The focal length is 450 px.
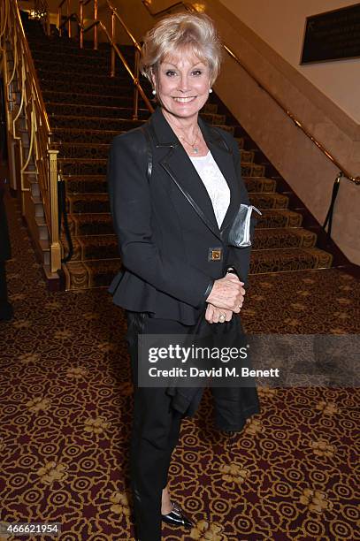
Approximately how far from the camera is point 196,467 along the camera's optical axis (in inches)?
86.9

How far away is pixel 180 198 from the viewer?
1307mm

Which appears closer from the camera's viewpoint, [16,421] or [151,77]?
[151,77]

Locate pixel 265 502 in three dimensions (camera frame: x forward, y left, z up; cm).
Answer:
(203, -39, -106)

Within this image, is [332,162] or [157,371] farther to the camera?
[332,162]

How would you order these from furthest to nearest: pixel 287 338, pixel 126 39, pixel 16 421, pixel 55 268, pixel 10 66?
pixel 126 39 → pixel 10 66 → pixel 55 268 → pixel 287 338 → pixel 16 421

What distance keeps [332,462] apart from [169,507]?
0.92 m

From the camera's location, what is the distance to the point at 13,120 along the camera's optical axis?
565 cm

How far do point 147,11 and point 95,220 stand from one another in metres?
6.63

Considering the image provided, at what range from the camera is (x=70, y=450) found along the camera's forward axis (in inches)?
89.0

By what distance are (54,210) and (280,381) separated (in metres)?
2.55

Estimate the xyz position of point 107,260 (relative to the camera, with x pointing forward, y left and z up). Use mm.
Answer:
(4570, 744, 104)

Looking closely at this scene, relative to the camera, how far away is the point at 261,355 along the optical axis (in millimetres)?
3361

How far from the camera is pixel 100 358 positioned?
10.2ft

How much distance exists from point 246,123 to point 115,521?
607 cm

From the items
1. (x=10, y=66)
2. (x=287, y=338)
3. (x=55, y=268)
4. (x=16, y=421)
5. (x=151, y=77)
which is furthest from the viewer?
(x=10, y=66)

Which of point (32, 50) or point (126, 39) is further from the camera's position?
point (126, 39)

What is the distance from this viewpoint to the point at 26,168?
18.4 ft

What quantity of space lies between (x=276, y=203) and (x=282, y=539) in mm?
4703

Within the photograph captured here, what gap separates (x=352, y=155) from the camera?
511 centimetres

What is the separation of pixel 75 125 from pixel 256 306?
11.9ft

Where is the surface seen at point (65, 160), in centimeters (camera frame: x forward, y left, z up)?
(526, 135, 130)

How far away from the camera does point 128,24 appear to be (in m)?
10.1
